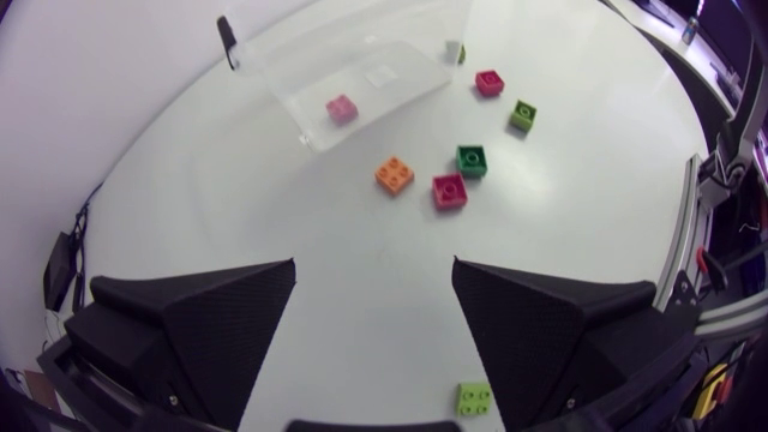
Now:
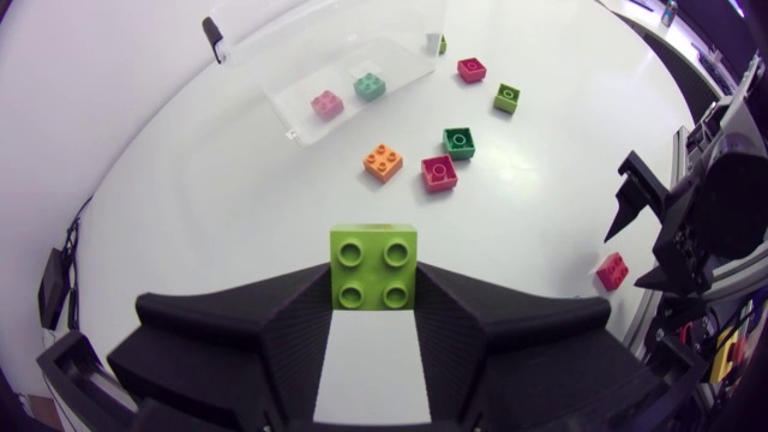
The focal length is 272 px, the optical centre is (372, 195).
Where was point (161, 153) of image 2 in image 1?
[171, 146]
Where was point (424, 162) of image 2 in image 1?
[435, 180]
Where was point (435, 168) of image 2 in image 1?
[445, 187]
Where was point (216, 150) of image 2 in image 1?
[227, 149]
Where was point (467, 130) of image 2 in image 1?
[480, 148]
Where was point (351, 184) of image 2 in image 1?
[361, 195]
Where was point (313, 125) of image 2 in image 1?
[327, 129]
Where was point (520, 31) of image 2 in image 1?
[540, 43]
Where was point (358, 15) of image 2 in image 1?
[378, 25]
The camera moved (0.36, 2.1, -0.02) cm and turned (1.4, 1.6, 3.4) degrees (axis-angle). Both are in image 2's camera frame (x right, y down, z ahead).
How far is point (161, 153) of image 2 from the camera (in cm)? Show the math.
Match in image 1: (171, 146)
Lens distortion: too large to triangulate
Depth by eye ~ 39.6 cm
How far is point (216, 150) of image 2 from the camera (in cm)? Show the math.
Match in image 1: (227, 149)
Lens distortion: too large to triangulate
Depth by eye ~ 36.8 cm
